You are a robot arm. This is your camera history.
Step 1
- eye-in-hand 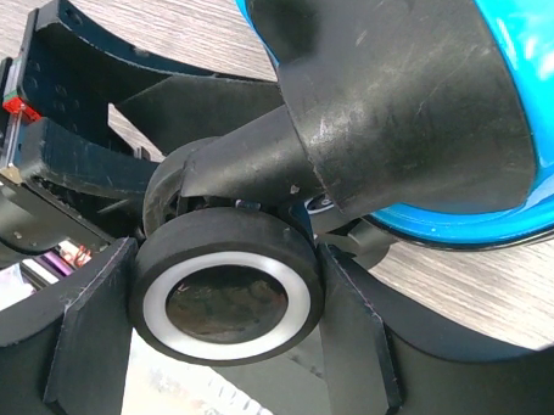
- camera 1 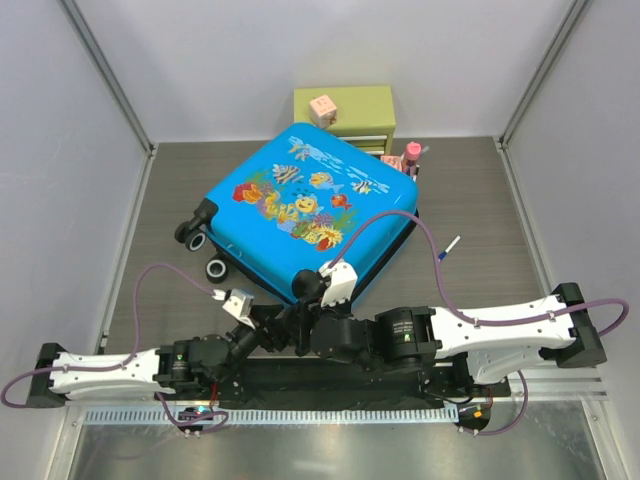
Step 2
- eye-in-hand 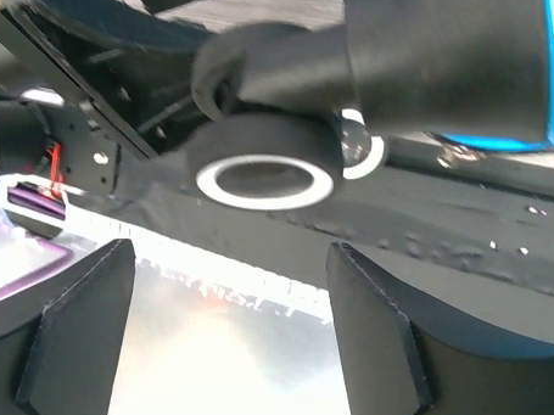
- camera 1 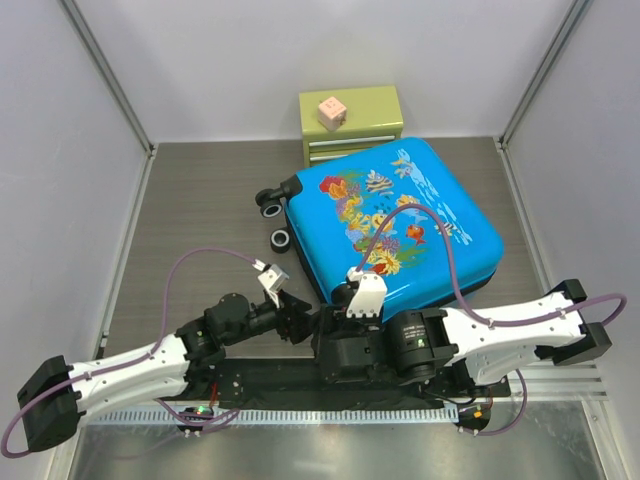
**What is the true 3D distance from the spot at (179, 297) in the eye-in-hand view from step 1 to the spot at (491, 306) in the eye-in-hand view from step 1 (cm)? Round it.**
25

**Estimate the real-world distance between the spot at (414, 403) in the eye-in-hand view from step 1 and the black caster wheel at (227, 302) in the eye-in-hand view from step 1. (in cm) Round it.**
6

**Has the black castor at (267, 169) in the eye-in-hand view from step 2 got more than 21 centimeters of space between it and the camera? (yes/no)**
no

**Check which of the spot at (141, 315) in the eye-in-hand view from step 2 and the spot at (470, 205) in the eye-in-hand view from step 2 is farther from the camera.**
spot at (141, 315) in the eye-in-hand view from step 2

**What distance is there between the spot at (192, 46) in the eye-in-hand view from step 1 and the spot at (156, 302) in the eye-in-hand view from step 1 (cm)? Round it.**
32

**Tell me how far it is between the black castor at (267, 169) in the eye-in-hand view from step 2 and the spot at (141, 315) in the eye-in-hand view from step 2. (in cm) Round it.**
35

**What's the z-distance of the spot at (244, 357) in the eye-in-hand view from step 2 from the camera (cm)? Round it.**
41

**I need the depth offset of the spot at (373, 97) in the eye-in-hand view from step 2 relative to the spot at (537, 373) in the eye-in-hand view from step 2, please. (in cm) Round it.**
7

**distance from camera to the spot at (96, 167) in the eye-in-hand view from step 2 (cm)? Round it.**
42

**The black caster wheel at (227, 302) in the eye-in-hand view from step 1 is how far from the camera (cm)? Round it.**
13

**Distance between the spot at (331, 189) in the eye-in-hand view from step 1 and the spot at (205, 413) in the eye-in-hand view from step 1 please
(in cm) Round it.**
32

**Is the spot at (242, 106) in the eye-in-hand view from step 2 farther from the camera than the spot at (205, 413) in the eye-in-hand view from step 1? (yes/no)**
no

